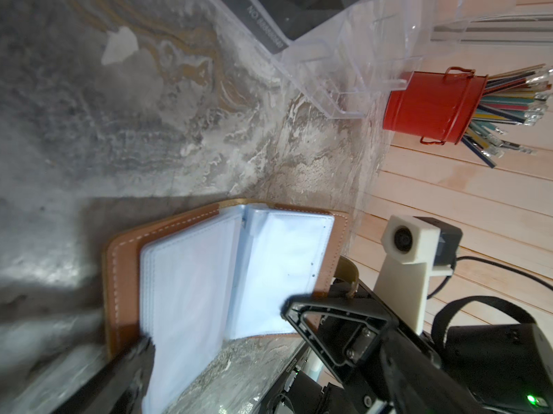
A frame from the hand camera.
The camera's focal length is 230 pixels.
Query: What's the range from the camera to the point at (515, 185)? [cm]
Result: 55.2 cm
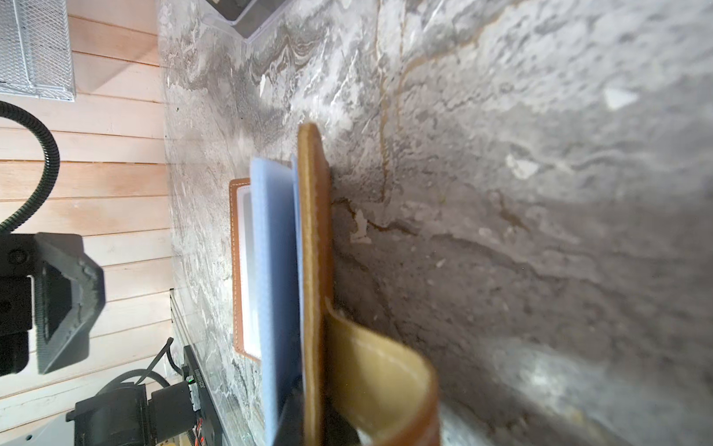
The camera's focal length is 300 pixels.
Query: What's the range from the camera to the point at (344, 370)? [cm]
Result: 7.2 cm
